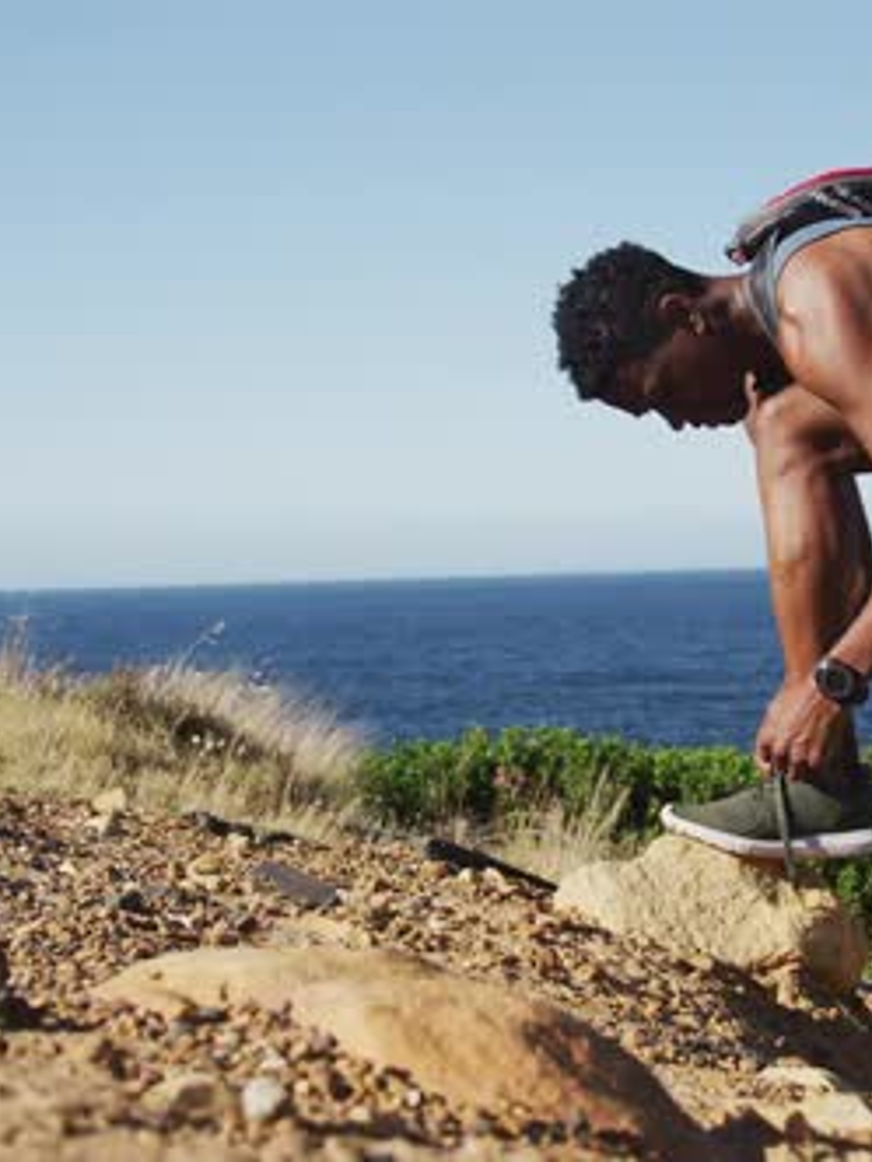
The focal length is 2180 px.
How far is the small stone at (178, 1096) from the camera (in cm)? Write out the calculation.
Opposite edges: (144, 1098), (225, 1096)
Physical size ≈ 9.9 cm
Size in pixels = √((225 - 144)² + (1098 - 1096)²) = 81 px
Depth = focal length × physical size / size in pixels = 2180 × 9.9 / 81 = 266.4 cm
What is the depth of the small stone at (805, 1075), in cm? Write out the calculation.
Opposite edges: (758, 1073), (852, 1087)
Physical size ≈ 17.0 cm
Size in pixels = √((852 - 758)² + (1087 - 1073)²) = 95 px
Depth = focal length × physical size / size in pixels = 2180 × 17.0 / 95 = 390.1 cm
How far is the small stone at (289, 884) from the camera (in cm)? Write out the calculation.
Opposite edges: (251, 868), (339, 901)
Physical size ≈ 21.9 cm
Size in pixels = √((339 - 251)² + (901 - 868)²) = 94 px
Depth = focal length × physical size / size in pixels = 2180 × 21.9 / 94 = 507.9 cm
